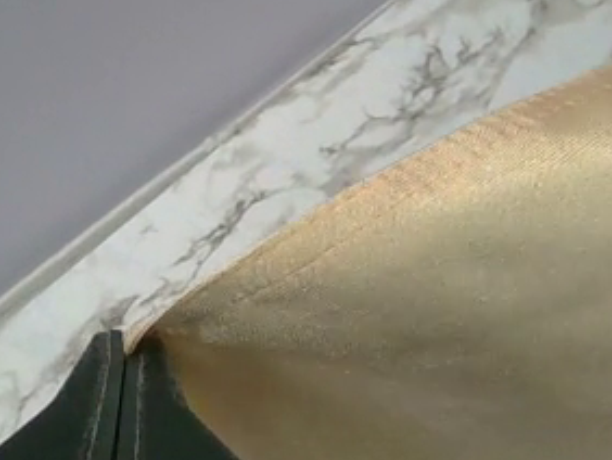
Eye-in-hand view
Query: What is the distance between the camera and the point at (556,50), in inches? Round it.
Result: Around 31 inches.
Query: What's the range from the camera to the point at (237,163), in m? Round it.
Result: Depth: 0.77 meters.
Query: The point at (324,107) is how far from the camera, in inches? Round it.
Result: About 31 inches from the camera.
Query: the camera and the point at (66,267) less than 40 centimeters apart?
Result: no
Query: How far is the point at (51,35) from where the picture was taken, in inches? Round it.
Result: 24 inches.
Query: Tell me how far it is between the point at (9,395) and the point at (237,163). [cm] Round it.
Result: approx 29 centimeters
